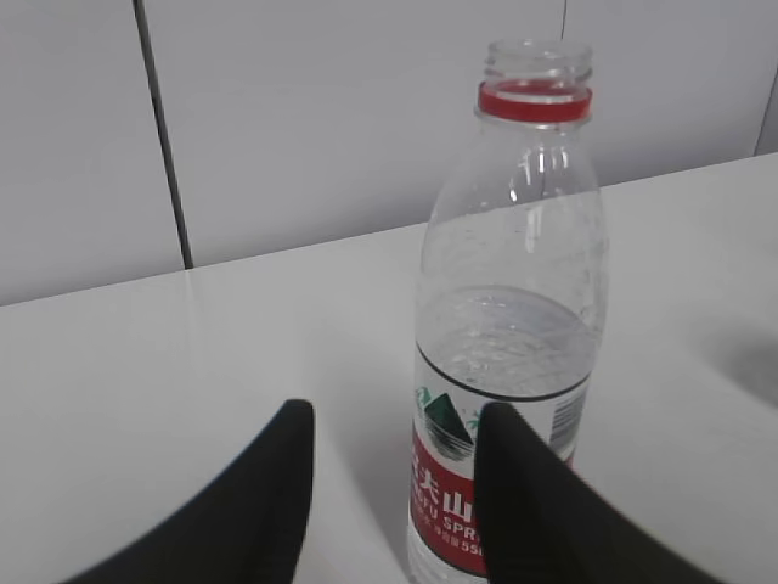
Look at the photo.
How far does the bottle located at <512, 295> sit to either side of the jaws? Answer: 3.4 cm to the right, roughly.
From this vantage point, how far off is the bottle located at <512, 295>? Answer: 17.8 cm, roughly.
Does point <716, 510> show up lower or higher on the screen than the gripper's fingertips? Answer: In the image, point <716, 510> appears lower than the gripper's fingertips.
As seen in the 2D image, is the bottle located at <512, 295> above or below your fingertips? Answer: In the 2D image, the bottle located at <512, 295> is above the fingertips.
